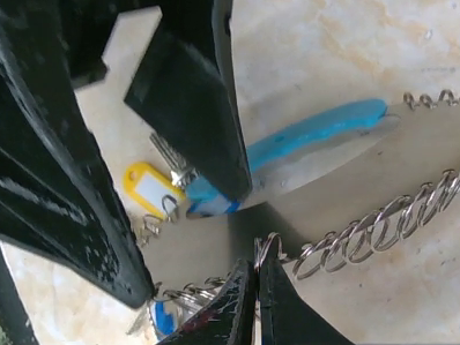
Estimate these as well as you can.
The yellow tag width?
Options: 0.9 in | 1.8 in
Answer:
0.9 in
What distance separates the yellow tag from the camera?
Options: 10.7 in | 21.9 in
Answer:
10.7 in
